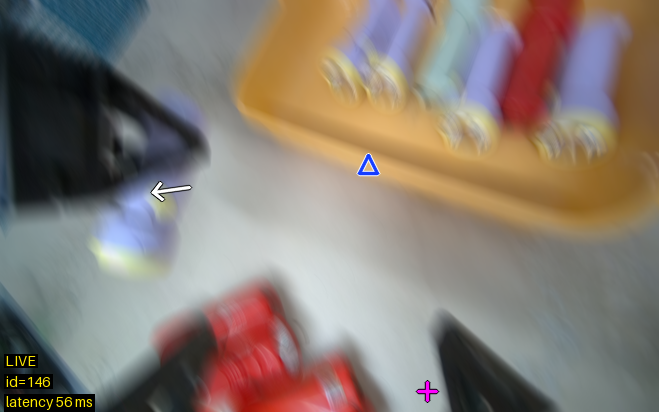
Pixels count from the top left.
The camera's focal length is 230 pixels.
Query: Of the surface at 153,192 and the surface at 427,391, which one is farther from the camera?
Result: It would be the surface at 427,391.
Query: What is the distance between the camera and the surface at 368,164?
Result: Maybe 0.19 m.
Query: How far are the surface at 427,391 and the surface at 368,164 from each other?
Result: Best guess: 0.19 m.
